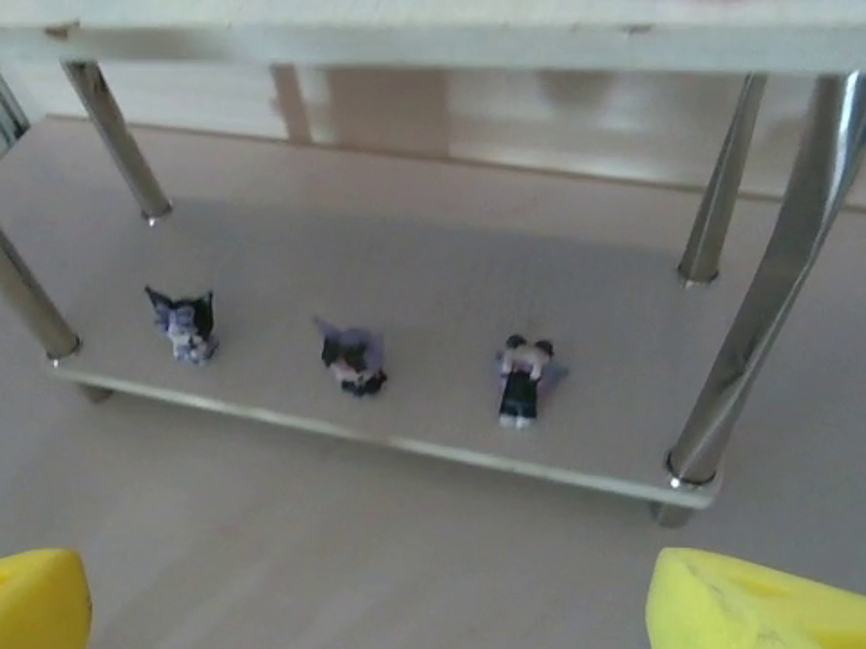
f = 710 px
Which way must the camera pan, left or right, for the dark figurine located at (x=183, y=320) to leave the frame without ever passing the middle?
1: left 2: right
2
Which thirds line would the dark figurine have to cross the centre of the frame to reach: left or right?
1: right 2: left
1
